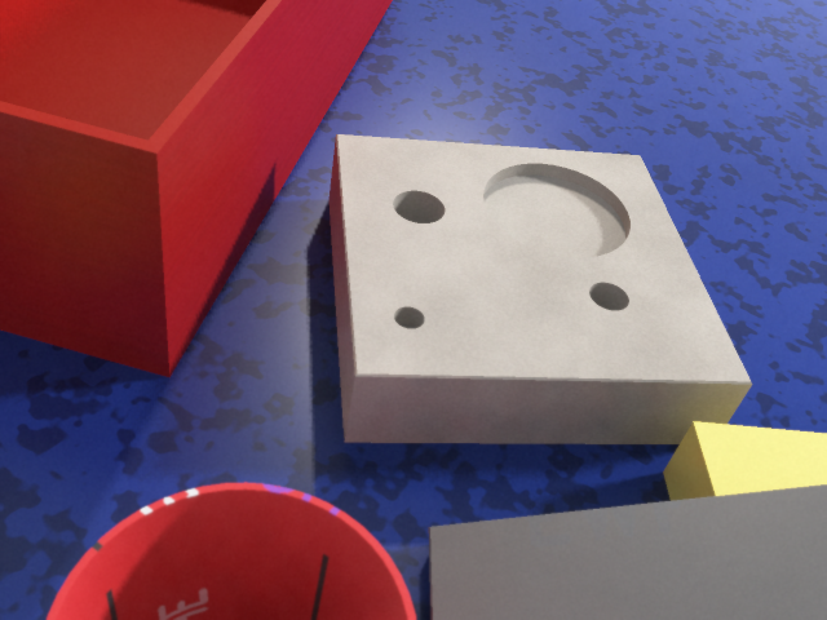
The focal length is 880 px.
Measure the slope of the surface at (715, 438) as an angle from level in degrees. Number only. 0
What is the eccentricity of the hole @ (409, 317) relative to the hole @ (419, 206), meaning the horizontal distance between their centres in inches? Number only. 2
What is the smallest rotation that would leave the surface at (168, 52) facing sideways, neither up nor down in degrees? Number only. 90
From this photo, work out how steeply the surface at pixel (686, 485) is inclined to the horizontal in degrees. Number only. 90
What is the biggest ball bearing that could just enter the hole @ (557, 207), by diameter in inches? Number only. 2
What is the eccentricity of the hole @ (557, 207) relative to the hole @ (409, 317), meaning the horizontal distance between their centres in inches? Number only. 3
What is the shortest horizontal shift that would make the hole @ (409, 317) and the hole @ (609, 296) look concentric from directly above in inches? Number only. 2
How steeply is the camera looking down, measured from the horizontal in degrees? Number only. 44
